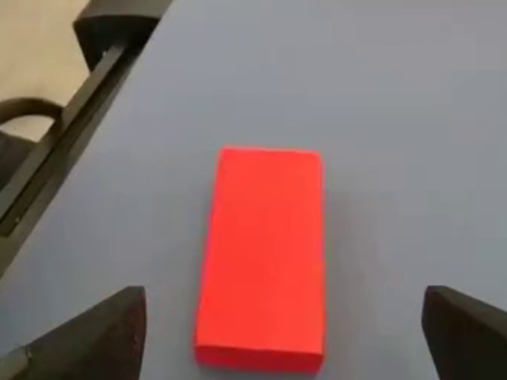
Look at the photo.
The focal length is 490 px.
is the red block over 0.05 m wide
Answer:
No
